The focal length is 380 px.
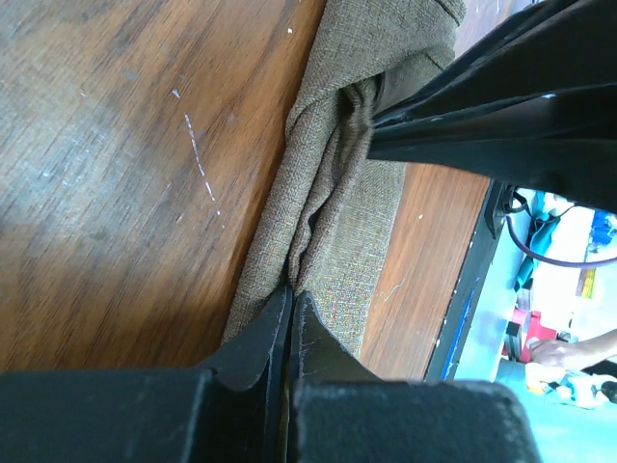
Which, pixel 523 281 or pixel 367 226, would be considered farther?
pixel 523 281

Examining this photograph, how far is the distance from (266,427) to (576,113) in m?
0.10

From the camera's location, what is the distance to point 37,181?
79mm

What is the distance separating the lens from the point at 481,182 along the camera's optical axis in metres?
0.41

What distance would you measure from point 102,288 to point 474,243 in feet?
1.33

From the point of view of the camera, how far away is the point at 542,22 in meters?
0.10

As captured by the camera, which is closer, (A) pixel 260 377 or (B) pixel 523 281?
(A) pixel 260 377

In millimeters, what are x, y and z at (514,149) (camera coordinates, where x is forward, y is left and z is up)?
(109, -58, 25)

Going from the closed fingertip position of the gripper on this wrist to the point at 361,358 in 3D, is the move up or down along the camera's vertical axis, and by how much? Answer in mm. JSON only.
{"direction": "down", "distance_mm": 53}

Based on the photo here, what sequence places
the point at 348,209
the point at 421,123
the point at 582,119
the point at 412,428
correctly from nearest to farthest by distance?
1. the point at 412,428
2. the point at 582,119
3. the point at 421,123
4. the point at 348,209

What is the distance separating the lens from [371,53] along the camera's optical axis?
0.14 metres

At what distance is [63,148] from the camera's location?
3.22 inches

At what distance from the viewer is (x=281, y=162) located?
13.8cm

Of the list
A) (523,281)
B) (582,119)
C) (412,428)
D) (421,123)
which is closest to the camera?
(412,428)

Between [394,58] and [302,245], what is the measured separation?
0.08 meters

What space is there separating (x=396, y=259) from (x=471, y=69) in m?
0.15

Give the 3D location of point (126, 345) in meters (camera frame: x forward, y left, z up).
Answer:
(0.104, 0.052, -0.031)

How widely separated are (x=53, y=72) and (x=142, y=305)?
0.06m

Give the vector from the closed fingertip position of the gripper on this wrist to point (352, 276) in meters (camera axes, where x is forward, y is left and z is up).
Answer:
(0.024, -0.025, 0.005)

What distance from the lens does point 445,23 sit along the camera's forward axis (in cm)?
17.0

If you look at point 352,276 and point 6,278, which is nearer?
point 6,278

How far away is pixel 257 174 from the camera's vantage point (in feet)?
0.43

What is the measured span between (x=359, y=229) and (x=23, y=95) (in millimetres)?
126

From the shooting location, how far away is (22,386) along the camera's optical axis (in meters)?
0.03

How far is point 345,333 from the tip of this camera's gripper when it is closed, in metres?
0.04

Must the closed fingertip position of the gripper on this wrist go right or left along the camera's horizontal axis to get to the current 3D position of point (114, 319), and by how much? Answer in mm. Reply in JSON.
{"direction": "left", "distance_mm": 45}

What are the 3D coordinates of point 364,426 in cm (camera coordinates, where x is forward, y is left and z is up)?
(3.1, -0.4, -1.6)
